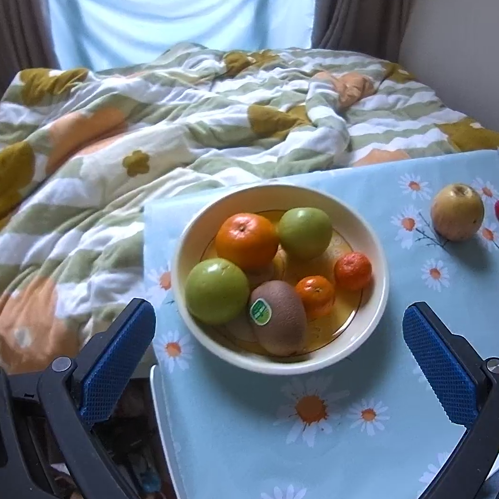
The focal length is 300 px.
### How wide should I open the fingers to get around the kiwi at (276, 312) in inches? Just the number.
1.7

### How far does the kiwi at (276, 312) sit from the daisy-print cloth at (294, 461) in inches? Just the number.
5.2

